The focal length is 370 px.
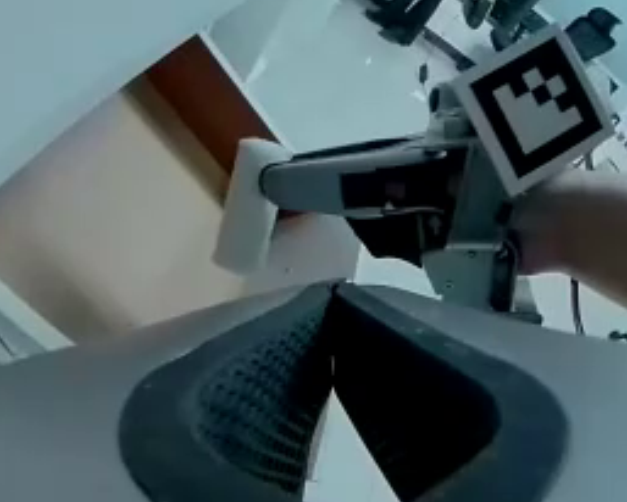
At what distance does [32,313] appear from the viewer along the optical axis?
0.620 feet

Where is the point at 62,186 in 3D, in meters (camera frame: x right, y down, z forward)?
(-0.231, -0.044, 0.306)

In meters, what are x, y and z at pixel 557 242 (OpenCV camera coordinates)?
(0.133, 0.004, 0.187)

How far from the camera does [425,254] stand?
0.215m

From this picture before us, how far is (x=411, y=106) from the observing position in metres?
1.940

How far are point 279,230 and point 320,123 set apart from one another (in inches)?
41.29

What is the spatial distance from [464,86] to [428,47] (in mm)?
3017

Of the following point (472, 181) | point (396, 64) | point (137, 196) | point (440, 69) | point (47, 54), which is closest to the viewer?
point (47, 54)

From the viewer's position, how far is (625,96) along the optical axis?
251.4 cm

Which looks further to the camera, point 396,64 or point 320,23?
point 396,64

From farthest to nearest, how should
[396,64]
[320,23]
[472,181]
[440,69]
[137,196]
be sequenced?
[440,69]
[396,64]
[320,23]
[137,196]
[472,181]

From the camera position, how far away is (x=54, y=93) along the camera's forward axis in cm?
7.5

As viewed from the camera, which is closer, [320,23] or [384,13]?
[320,23]

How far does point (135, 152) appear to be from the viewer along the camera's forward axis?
1.220 feet

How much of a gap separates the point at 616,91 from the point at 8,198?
4.067 meters

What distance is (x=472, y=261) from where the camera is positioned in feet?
0.661

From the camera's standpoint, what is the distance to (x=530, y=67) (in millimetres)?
131

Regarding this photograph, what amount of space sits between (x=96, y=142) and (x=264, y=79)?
3.951 ft

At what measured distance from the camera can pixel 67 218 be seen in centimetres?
30.9

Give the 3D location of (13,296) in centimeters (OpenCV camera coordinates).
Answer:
(-16.0, 3.7, 18.1)

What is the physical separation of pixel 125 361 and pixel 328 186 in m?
0.143

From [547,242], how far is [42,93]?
230mm

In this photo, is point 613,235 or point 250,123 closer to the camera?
point 613,235
